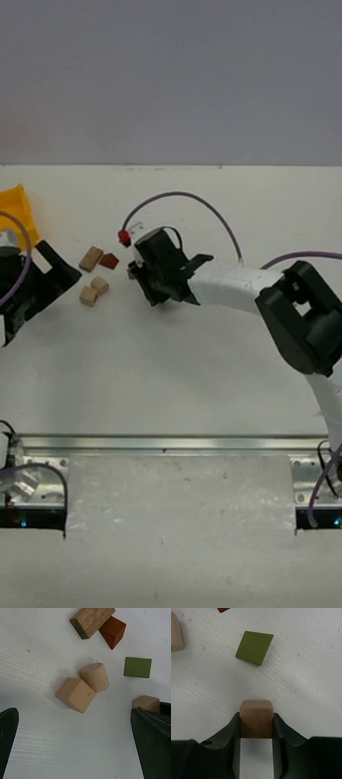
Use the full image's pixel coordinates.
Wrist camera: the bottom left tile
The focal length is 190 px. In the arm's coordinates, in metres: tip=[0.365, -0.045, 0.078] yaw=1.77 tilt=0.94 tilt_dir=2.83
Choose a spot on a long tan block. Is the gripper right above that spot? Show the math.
Long tan block: at (93, 614)
Going straight down, the gripper lands at: (37, 708)
Error right in the picture ≈ 0.062 m
Error up in the picture ≈ 0.111 m
Picture right, in the arm's axes = (cos(yaw), sin(yaw)) = (cos(1.77), sin(1.77)) = (-0.198, 0.980)
Picture up, in the arm's axes = (-sin(yaw), cos(yaw)) = (-0.980, -0.198)
Move = error right × picture right + error up × picture up = 0.062 × (-0.198, 0.980) + 0.111 × (-0.980, -0.198) = (-0.121, 0.039) m
Target = tip + move = (0.365, -0.045) + (-0.121, 0.039) = (0.244, -0.006) m
Distance to move = √((-0.121)² + 0.039²) = 0.127 m
Lined up (within 0.02 m)? 0.127 ≥ 0.02, so no
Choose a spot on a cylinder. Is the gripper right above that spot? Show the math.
Cylinder: at (95, 676)
Going straight down, the gripper lands at: (37, 708)
Error right in the picture ≈ 0.062 m
Error up in the picture ≈ 0.036 m
Picture right, in the arm's axes = (cos(yaw), sin(yaw)) = (cos(1.77), sin(1.77)) = (-0.198, 0.980)
Picture up, in the arm's axes = (-sin(yaw), cos(yaw)) = (-0.980, -0.198)
Move = error right × picture right + error up × picture up = 0.062 × (-0.198, 0.980) + 0.036 × (-0.980, -0.198) = (-0.048, 0.054) m
Target = tip + move = (0.365, -0.045) + (-0.048, 0.054) = (0.317, 0.009) m
Distance to move = √((-0.048)² + 0.054²) = 0.072 m
Lined up (within 0.02 m)? 0.072 ≥ 0.02, so no
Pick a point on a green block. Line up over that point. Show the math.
Green block: at (138, 667)
Going straight down, the gripper lands at: (37, 708)
Error right in the picture ≈ 0.150 m
Error up in the picture ≈ 0.051 m
Picture right, in the arm's axes = (cos(yaw), sin(yaw)) = (cos(1.77), sin(1.77)) = (-0.198, 0.980)
Picture up, in the arm's axes = (-sin(yaw), cos(yaw)) = (-0.980, -0.198)
Move = error right × picture right + error up × picture up = 0.150 × (-0.198, 0.980) + 0.051 × (-0.980, -0.198) = (-0.080, 0.137) m
Target = tip + move = (0.365, -0.045) + (-0.080, 0.137) = (0.285, 0.092) m
Distance to move = √((-0.080)² + 0.137²) = 0.159 m
Lined up before the move (within 0.02 m)? 0.159 ≥ 0.02, so no
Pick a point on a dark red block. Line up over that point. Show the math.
Dark red block: at (114, 631)
Going straight down, the gripper lands at: (37, 708)
Error right in the picture ≈ 0.098 m
Error up in the picture ≈ 0.096 m
Picture right, in the arm's axes = (cos(yaw), sin(yaw)) = (cos(1.77), sin(1.77)) = (-0.198, 0.980)
Picture up, in the arm's axes = (-sin(yaw), cos(yaw)) = (-0.980, -0.198)
Move = error right × picture right + error up × picture up = 0.098 × (-0.198, 0.980) + 0.096 × (-0.980, -0.198) = (-0.113, 0.077) m
Target = tip + move = (0.365, -0.045) + (-0.113, 0.077) = (0.252, 0.032) m
Distance to move = √((-0.113)² + 0.077²) = 0.137 m
Lined up before the move (within 0.02 m)? 0.137 ≥ 0.02, so no
